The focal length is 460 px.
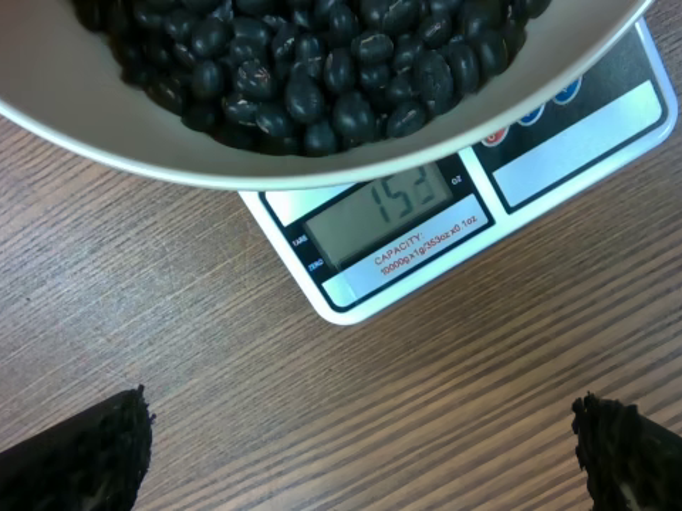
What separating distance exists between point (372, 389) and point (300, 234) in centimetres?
7.3

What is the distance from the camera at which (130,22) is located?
0.158 metres

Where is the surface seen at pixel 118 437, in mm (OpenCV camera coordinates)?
(-41, 34, 88)

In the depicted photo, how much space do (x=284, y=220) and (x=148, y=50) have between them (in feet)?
0.232

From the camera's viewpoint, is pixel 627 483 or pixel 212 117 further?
pixel 212 117

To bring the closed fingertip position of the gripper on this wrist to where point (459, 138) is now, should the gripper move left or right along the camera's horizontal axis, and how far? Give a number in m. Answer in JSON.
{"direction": "right", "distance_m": 0.020}

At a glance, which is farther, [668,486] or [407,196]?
[407,196]

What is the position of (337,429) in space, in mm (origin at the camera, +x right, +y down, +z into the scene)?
(-1, 73, 194)

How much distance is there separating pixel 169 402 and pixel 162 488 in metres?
0.039

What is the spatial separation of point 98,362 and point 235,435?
0.064 m

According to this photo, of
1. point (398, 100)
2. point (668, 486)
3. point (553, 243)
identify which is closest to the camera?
point (668, 486)

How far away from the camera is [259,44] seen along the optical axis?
0.492ft

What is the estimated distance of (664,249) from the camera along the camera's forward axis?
17.7 centimetres

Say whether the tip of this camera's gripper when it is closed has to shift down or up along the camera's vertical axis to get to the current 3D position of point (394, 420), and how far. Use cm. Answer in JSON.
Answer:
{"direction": "down", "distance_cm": 3.6}

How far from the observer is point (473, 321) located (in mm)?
185

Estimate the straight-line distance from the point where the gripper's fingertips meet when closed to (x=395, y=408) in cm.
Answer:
10.2

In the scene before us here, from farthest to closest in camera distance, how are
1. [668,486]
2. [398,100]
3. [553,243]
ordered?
[553,243] > [398,100] > [668,486]

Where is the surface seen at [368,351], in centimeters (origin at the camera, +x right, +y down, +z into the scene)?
(1.2, 3.9, 19.0)

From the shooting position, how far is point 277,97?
15.1 cm

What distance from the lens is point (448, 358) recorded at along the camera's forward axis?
188mm

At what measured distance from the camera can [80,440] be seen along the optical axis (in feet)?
0.253

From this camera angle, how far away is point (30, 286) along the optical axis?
197mm

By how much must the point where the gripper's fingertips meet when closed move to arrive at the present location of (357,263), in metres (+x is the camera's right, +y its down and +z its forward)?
(0.000, -0.031, 0.073)

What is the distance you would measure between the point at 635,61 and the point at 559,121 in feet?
0.109

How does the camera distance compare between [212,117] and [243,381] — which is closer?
[212,117]

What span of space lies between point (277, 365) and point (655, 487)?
0.145 metres

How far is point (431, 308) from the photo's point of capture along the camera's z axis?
0.610 feet
